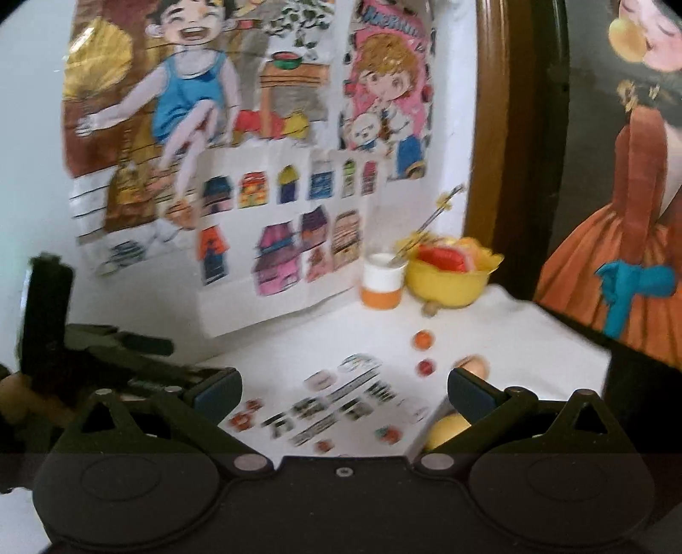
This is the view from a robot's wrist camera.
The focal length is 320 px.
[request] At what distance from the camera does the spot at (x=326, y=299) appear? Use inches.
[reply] The spot at (x=326, y=299) sits about 22.9 in away.
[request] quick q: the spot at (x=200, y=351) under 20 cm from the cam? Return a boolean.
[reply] False
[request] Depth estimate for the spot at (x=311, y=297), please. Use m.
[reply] 0.537 m from the camera.
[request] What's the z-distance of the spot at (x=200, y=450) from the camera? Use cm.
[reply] I'd estimate 5.8 cm.
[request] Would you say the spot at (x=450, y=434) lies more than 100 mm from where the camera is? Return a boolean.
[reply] True
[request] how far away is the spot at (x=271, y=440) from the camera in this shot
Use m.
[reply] I'd estimate 0.337 m.
